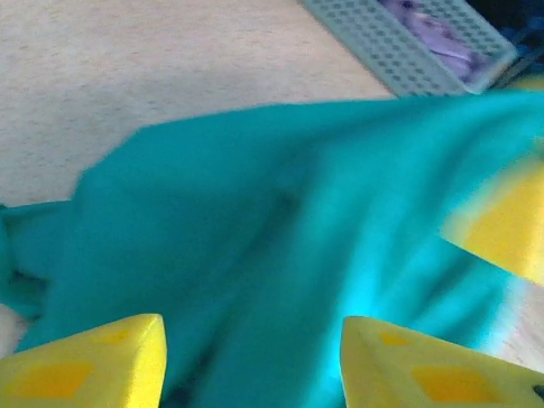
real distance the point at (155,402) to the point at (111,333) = 1.6 cm
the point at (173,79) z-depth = 46.9 cm
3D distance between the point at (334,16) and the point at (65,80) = 39.1 cm
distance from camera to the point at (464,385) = 7.2 cm
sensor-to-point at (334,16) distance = 61.9 cm
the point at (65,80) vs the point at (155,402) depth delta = 32.5 cm
